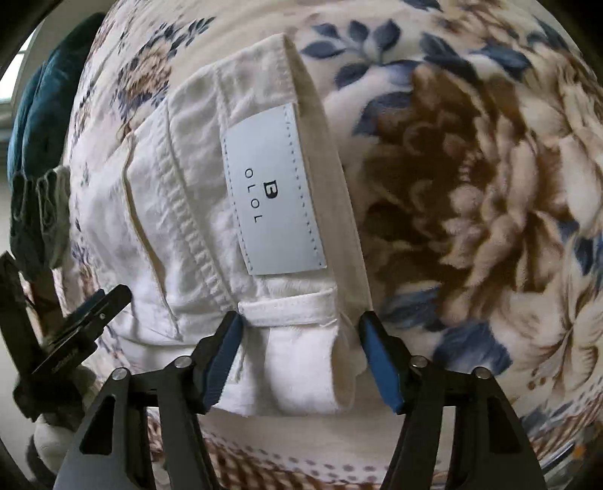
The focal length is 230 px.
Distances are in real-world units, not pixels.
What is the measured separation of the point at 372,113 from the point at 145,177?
13.6cm

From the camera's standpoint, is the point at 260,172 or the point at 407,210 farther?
the point at 407,210

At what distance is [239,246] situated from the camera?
0.102 metres

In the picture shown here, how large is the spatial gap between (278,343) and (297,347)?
0.010 metres

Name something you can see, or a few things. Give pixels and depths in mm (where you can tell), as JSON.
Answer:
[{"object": "pale label", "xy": [271, 188], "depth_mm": 81}, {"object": "blanket", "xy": [470, 188], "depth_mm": 94}, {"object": "dark teal garment", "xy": [38, 112]}, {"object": "pants", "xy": [196, 210], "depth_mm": 108}]

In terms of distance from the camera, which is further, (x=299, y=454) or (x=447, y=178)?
(x=299, y=454)

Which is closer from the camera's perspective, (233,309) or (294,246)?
(294,246)

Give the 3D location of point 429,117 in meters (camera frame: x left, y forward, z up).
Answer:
(-0.072, 0.096, 0.076)

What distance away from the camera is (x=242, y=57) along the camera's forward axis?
7.3cm

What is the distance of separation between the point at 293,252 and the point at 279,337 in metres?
0.042

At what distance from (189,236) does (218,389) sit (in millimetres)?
76

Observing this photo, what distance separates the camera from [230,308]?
4.55 inches

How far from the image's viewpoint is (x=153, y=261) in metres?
0.130

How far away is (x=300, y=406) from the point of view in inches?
3.55

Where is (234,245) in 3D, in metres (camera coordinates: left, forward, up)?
(0.029, 0.103, 0.004)

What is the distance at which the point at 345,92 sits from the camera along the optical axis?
0.365ft

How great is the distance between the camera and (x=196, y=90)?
0.086m

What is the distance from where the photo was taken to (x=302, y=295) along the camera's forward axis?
0.090m
